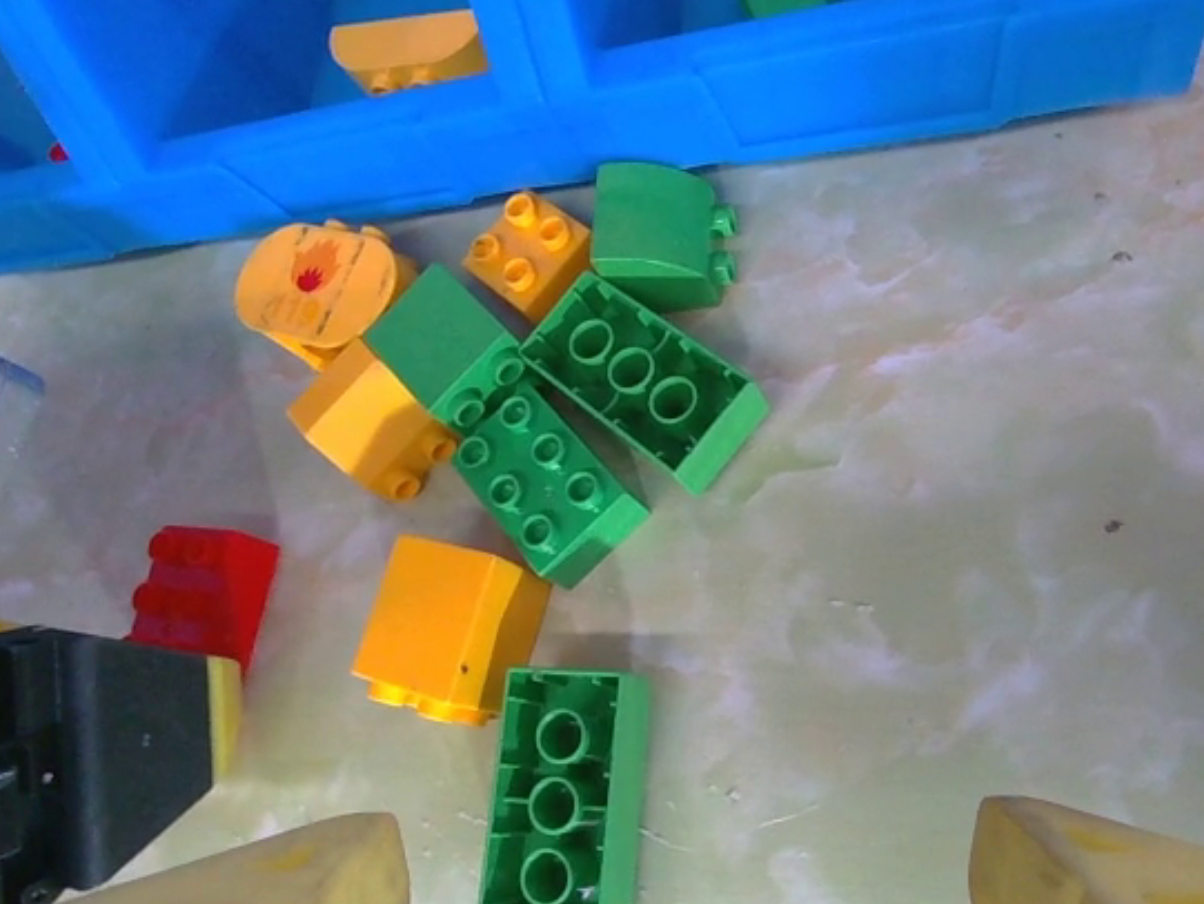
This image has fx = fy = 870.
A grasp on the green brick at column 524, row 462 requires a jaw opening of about 31 mm.
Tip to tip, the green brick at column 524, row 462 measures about 51 mm.
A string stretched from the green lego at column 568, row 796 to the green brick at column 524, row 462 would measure 88 mm.
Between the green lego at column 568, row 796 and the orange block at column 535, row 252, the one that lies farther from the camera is the orange block.
